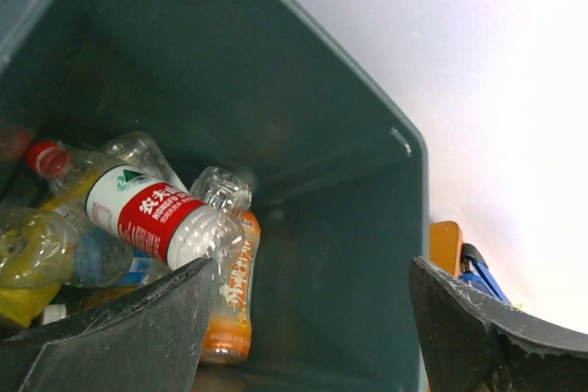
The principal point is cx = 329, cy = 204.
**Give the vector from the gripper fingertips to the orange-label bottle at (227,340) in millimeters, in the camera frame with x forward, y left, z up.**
[223, 99, -117]

